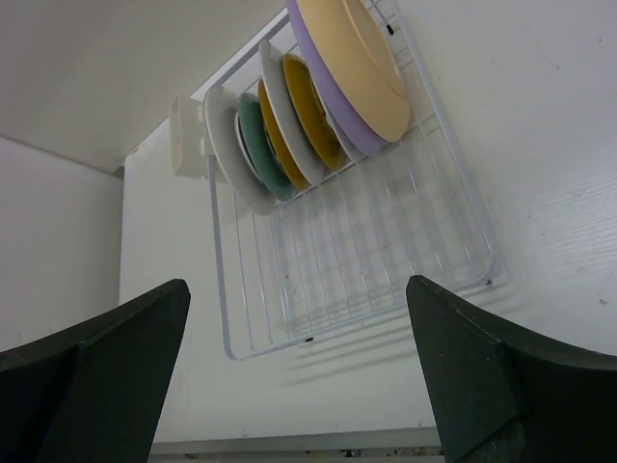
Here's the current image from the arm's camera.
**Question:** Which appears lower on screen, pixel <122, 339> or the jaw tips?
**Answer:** Pixel <122, 339>

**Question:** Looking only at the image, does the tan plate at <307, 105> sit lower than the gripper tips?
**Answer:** No

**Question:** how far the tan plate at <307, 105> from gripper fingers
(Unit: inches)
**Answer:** About 11.3 inches

